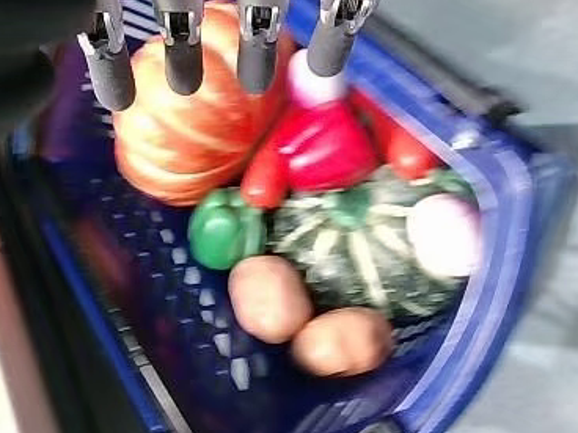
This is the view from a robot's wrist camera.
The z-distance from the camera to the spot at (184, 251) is 21.2 in.
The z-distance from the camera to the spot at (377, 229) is 19.6 in.
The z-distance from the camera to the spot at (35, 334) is 15.3 in.
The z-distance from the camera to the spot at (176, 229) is 21.9 in.
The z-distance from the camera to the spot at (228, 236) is 20.1 in.
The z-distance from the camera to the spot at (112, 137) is 22.6 in.
